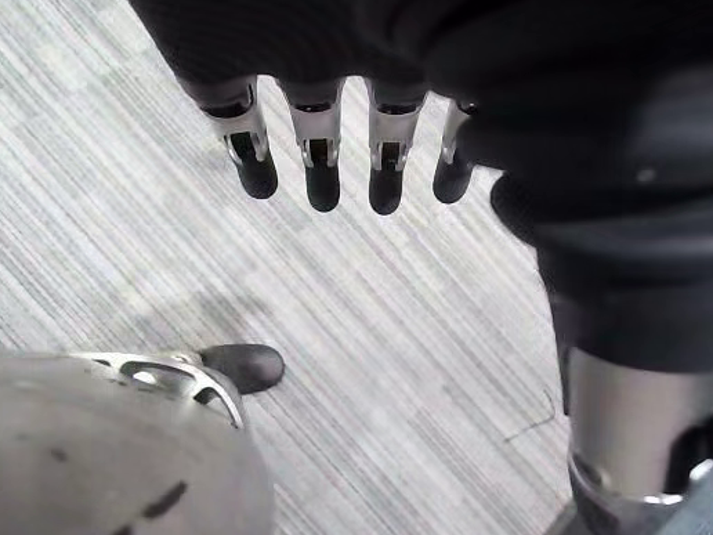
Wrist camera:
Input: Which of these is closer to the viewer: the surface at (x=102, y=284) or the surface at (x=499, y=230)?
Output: For the surface at (x=102, y=284) versus the surface at (x=499, y=230), closer to the camera is the surface at (x=102, y=284).
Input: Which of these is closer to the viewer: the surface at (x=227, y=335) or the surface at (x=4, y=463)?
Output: For the surface at (x=227, y=335) versus the surface at (x=4, y=463), closer to the camera is the surface at (x=4, y=463).
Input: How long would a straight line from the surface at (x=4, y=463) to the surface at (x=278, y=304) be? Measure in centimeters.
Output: The surface at (x=4, y=463) and the surface at (x=278, y=304) sit about 46.0 centimeters from each other.
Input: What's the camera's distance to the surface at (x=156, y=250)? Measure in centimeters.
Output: From the viewpoint of this photo, the surface at (x=156, y=250) is 57.3 centimeters away.
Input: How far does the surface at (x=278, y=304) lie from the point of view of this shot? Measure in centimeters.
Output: Relative to the camera, the surface at (x=278, y=304) sits at a depth of 58.2 centimeters.
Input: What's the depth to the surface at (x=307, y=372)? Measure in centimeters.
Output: Looking through the camera, the surface at (x=307, y=372) is about 56.7 centimeters away.
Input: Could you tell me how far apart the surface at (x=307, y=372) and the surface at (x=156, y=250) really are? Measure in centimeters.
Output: The distance from the surface at (x=307, y=372) to the surface at (x=156, y=250) is 25.8 centimeters.
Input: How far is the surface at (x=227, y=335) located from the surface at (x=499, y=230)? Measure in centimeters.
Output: The surface at (x=227, y=335) and the surface at (x=499, y=230) sit about 44.1 centimeters from each other.
